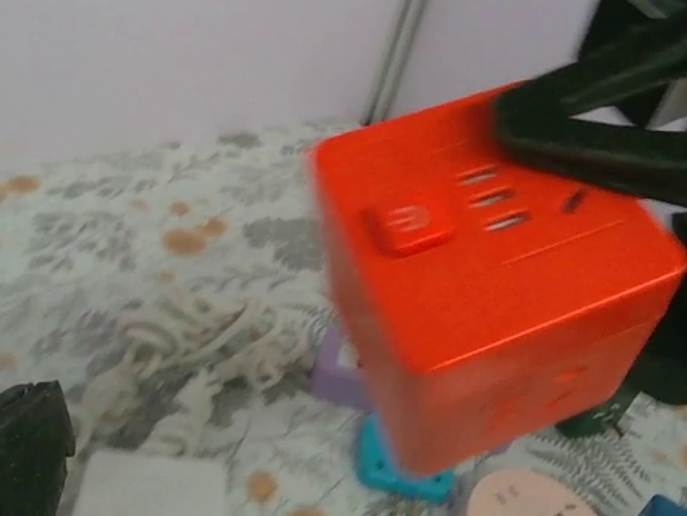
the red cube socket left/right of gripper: right
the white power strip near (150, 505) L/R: left
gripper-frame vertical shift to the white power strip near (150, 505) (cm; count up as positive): -24
